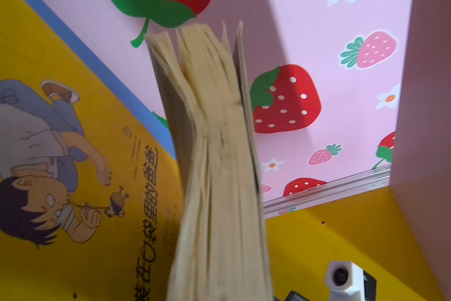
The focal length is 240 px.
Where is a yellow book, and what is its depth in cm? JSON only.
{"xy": [37, 196], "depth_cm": 12.3}
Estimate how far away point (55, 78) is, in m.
0.151
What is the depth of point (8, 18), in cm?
13.6
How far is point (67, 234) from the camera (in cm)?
13.1
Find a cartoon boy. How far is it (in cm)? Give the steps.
Location: (35, 140)
Edges: (43, 244), (47, 80)
Apparent size = √((47 − 43)² + (244 − 80)²) = 164 px
True size ≈ 9.1 cm
Distance = focal length × true size ÷ apparent size = 240 × 9.1 ÷ 164 = 13.3 cm
